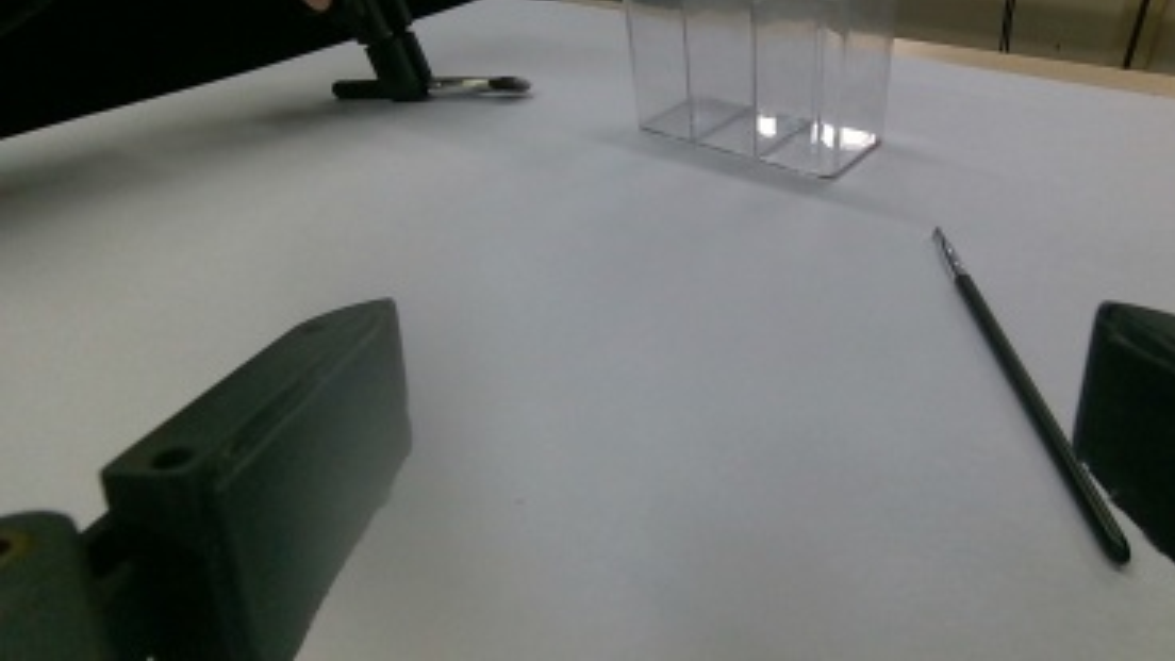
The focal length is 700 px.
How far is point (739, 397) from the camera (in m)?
0.221
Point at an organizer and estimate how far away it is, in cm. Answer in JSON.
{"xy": [758, 1], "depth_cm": 30.3}
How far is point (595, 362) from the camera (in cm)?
24.1
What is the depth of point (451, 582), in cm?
17.7
